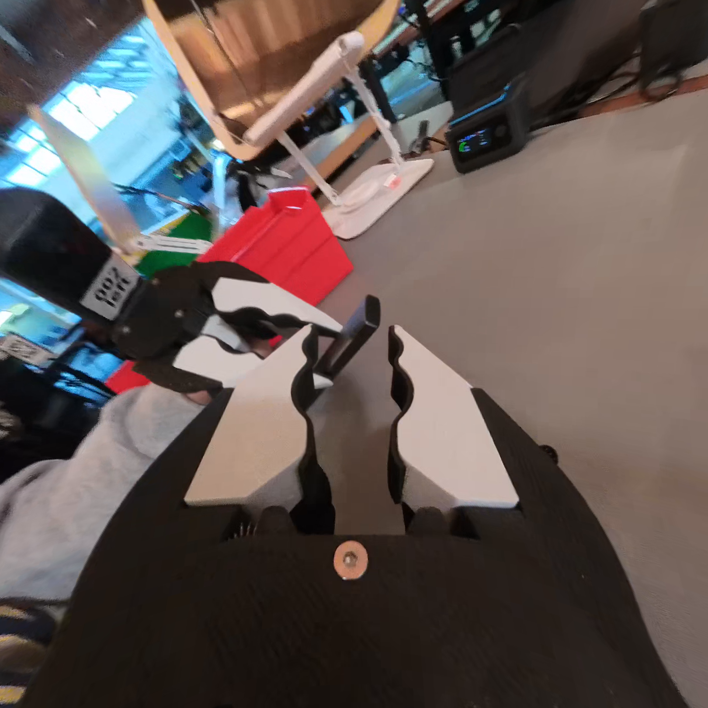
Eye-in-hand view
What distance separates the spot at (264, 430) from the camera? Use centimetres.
7.9 centimetres or so.
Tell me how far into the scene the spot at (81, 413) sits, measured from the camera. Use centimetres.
The spot at (81, 413) sits about 230.6 centimetres away.
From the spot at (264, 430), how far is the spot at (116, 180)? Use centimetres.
~649.6 centimetres
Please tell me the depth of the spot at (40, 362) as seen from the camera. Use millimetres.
Maybe 2384 millimetres.
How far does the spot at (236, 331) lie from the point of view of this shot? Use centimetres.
I'd estimate 22.3 centimetres.
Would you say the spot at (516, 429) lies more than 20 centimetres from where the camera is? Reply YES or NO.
NO
